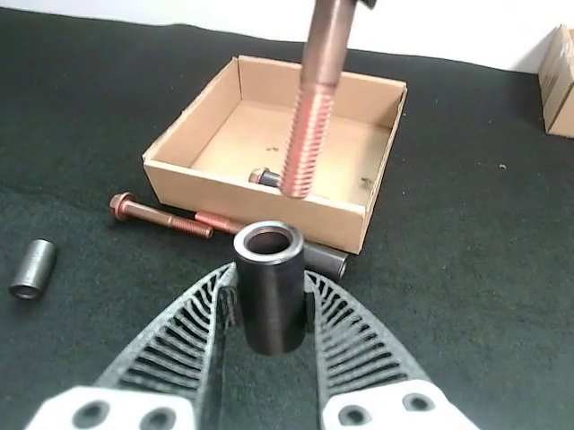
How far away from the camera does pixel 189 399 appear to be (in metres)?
0.081

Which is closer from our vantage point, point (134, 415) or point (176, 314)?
point (134, 415)

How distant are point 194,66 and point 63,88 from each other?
142 mm

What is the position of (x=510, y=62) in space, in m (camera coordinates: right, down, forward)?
(0.239, -0.154, 0.428)

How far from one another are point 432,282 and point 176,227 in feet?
0.570

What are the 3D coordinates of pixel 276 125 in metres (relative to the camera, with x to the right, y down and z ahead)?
(-0.005, -0.078, 0.381)

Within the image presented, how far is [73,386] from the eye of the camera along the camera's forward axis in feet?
0.715

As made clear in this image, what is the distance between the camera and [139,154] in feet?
1.173

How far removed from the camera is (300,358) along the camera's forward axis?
226mm

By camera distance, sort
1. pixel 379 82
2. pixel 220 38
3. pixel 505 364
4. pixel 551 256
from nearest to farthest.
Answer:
pixel 505 364 < pixel 551 256 < pixel 379 82 < pixel 220 38

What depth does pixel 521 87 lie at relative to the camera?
41.0cm

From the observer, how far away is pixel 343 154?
13.62 inches

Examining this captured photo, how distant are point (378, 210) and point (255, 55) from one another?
27.0 centimetres

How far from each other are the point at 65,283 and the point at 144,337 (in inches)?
8.03

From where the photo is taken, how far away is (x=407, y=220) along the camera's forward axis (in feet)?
0.962

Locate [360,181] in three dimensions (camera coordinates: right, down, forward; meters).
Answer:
(0.062, -0.022, 0.323)

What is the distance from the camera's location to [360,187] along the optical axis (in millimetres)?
318

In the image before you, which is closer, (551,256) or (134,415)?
(134,415)

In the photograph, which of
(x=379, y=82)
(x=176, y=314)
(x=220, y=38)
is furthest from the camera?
(x=220, y=38)

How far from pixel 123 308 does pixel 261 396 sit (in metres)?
0.101

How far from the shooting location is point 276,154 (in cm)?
35.2

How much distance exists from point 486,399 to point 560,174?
0.666 feet
